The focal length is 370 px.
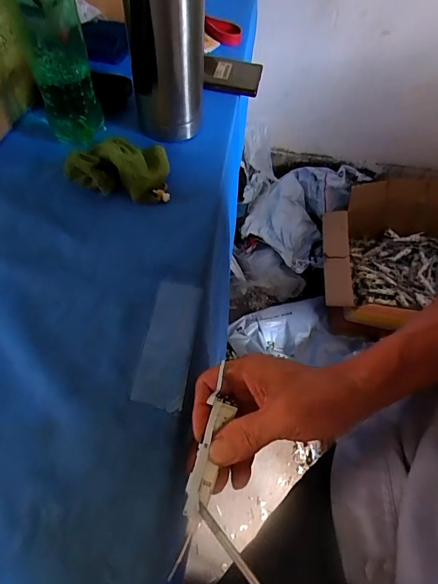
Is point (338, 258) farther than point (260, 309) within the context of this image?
No

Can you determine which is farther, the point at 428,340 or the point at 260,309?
the point at 260,309

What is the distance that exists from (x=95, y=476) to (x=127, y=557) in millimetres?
56

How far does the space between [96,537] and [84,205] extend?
298mm

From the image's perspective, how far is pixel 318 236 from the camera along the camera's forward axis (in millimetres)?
1010

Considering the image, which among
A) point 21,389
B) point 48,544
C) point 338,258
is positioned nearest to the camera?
point 48,544

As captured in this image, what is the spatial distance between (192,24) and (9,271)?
297 millimetres

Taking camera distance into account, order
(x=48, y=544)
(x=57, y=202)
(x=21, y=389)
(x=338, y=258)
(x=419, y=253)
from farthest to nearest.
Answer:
(x=419, y=253)
(x=338, y=258)
(x=57, y=202)
(x=21, y=389)
(x=48, y=544)

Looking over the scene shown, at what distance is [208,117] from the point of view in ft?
1.606

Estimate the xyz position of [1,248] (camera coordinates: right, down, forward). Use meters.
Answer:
(-0.212, -0.043, 0.362)

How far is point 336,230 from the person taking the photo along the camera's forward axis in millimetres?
904

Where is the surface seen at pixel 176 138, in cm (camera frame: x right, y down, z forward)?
(-5.2, -18.8, 45.5)

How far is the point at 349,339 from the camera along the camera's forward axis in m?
1.018

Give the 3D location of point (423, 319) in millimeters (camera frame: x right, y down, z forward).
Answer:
(169, 22, 307)

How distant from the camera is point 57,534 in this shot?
0.247 metres

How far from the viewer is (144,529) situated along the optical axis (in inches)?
10.06

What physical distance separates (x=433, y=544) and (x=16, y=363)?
0.338 meters

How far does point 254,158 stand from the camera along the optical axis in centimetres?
90.2

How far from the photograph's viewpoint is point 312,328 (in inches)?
39.60

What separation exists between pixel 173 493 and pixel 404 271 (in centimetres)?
89.8

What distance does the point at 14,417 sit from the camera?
0.925 feet

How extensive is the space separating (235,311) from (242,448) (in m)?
0.793

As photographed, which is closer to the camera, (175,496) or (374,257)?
(175,496)
